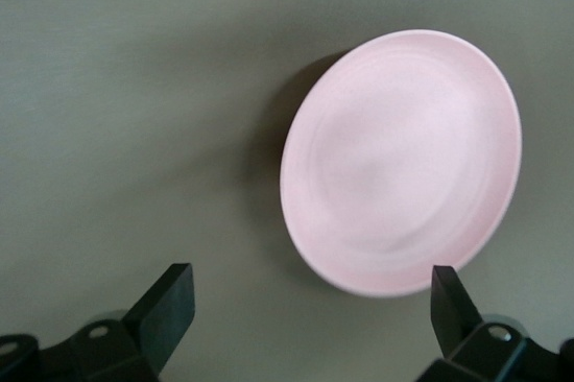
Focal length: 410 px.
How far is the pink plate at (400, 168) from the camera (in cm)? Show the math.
Real span ~ 19.6 cm
Opposite edges: (400, 31), (400, 294)
Span in the image = 294 - 31 = 263 px
Distance from the camera = focal length * real span / span in the image = 410 * 19.6 / 263 = 30.6 cm
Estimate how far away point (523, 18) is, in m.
0.345
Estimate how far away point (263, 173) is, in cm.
29.1
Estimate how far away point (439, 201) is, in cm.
33.8
